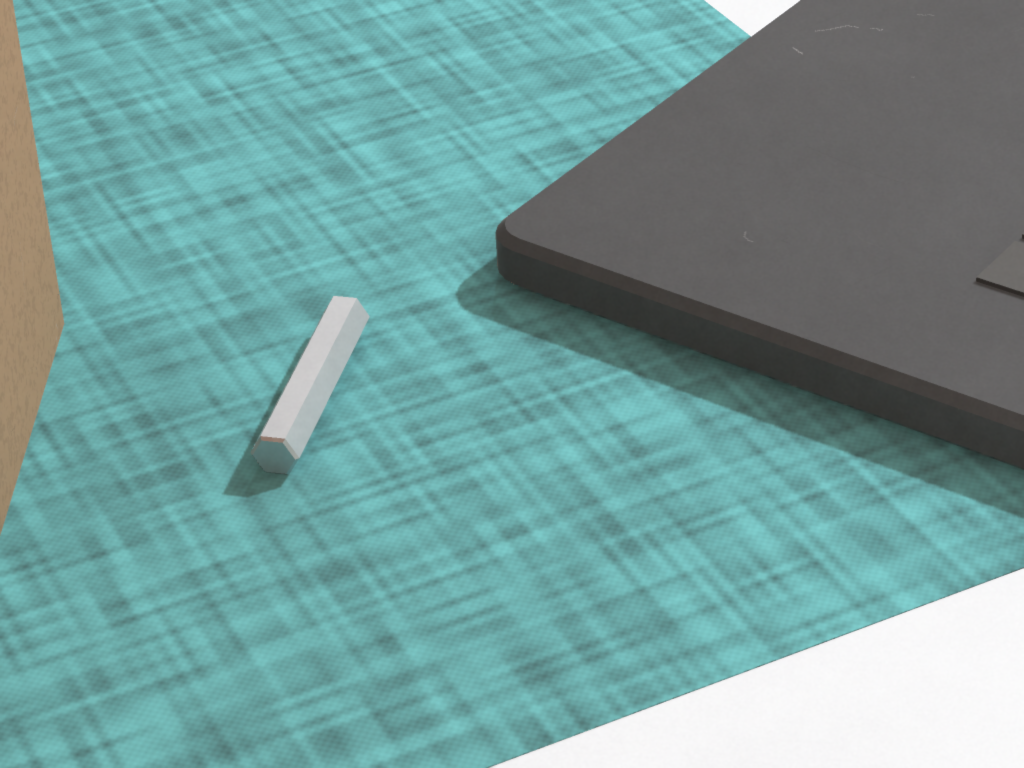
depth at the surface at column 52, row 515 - 51 centimeters
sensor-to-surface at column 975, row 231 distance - 55 centimeters
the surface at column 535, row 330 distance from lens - 55 centimeters
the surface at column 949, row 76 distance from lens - 61 centimeters
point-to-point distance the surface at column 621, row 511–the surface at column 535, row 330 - 6 centimeters
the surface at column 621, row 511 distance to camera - 50 centimeters
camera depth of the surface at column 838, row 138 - 59 centimeters
